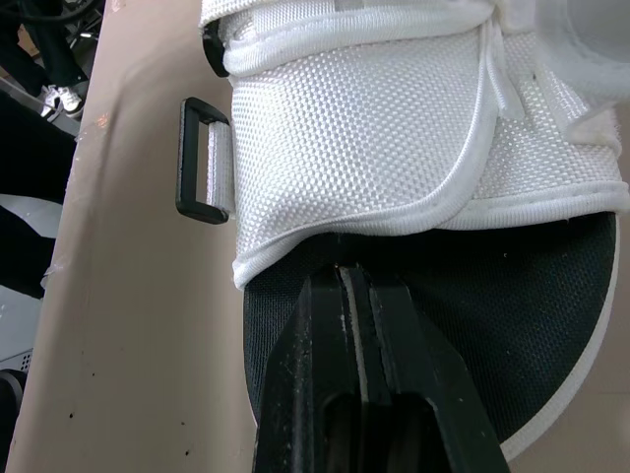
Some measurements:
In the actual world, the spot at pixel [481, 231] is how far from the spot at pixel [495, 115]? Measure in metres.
It comes to 0.028 m.
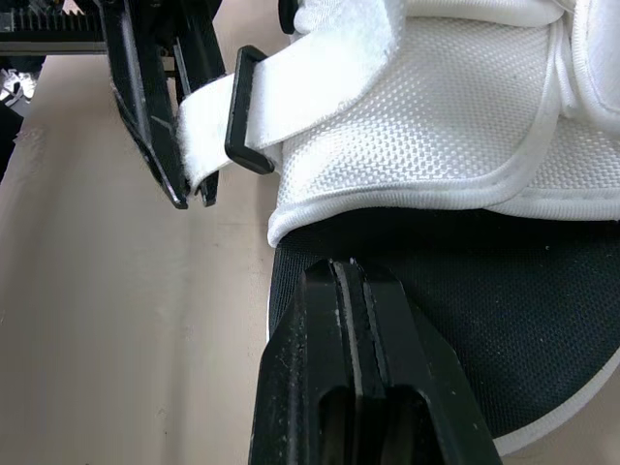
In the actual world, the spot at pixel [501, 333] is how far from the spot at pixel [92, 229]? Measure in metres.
It comes to 0.154 m.
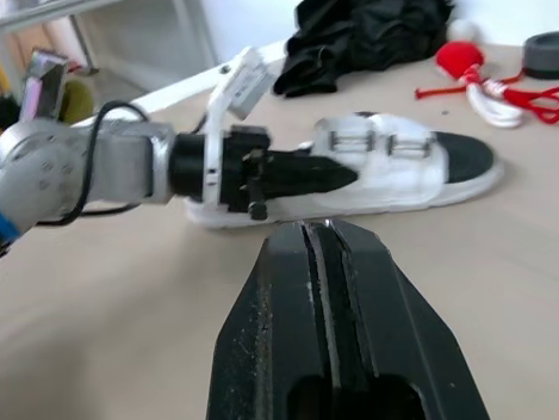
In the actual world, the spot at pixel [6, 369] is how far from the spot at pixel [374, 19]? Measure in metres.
It comes to 0.651 m.
